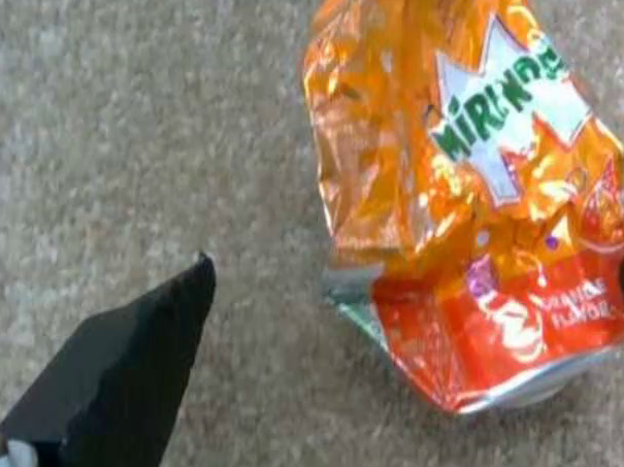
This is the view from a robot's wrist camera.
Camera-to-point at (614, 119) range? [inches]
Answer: 6.8 inches
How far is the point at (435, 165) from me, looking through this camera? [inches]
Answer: 4.6 inches
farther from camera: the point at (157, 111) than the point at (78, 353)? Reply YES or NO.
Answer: YES
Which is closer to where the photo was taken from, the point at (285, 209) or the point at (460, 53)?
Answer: the point at (460, 53)
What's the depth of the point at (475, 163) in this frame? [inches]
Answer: 4.6 inches
